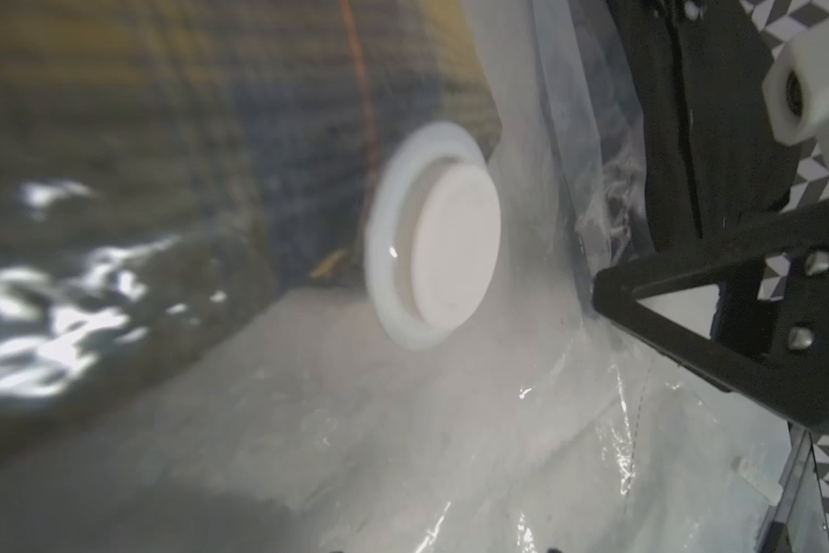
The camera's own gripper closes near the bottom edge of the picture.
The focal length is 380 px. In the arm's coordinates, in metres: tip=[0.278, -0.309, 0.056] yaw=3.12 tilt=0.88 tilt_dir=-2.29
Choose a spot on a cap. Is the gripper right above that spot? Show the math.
Cap: pixel (436, 252)
Where the gripper would land: (339, 512)
Offset right in the picture ≈ -0.002 m
Offset up in the picture ≈ 0.067 m
Picture right, in the arm's axes = (cos(yaw), sin(yaw)) = (cos(3.12), sin(3.12)) = (-1.000, 0.022)
Picture up, in the arm's axes = (-sin(yaw), cos(yaw)) = (-0.022, -1.000)
Move = offset right * picture right + offset up * picture up = -0.002 * (-1.000, 0.022) + 0.067 * (-0.022, -1.000) = (0.001, -0.067) m
Goal = tip + move = (0.278, -0.309) + (0.001, -0.067) = (0.279, -0.376) m
Length of the move = sqrt(0.001^2 + (-0.067)^2) = 0.067 m
Lined up (within 0.02 m)? 0.067 >= 0.02, so no
